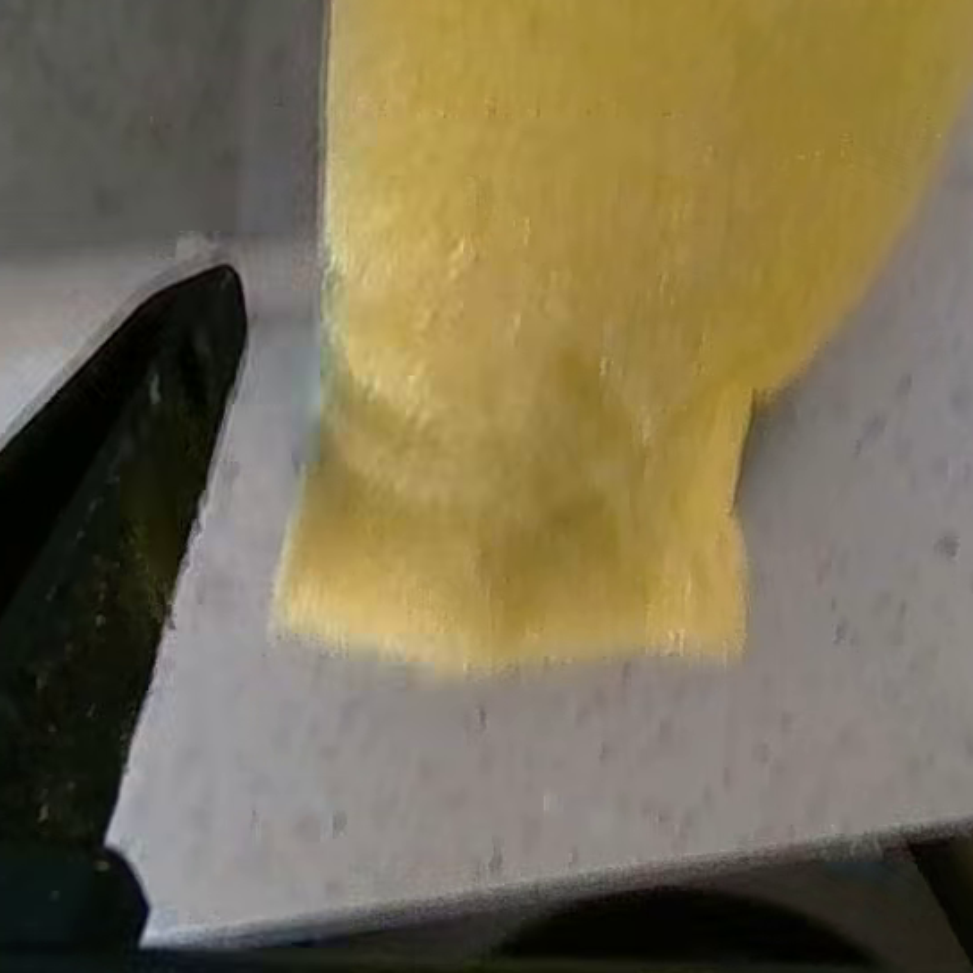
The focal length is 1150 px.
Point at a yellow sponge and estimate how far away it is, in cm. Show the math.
Pixel: (594, 217)
Endpoints: (324, 178), (905, 226)
Size in pixels = √((905 − 324)² + (226 − 178)²) = 583 px
True size ≈ 5.7 cm
Depth = focal length × true size / size in pixels = 1150 × 5.7 / 583 = 11.2 cm
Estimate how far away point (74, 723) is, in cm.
7.8
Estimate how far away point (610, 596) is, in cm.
12.3
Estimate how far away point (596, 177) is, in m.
0.102
